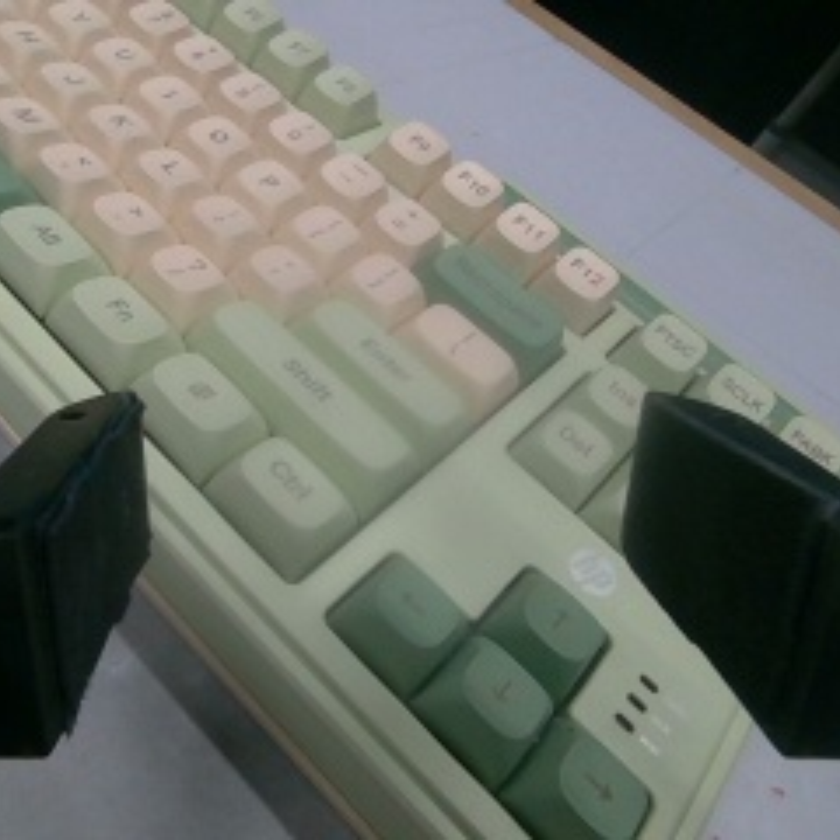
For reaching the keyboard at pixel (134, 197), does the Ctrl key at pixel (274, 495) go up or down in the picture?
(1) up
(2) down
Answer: 1
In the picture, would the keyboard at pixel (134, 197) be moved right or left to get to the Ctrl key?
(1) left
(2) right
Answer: 2
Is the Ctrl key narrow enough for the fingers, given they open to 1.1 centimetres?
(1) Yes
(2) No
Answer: 2
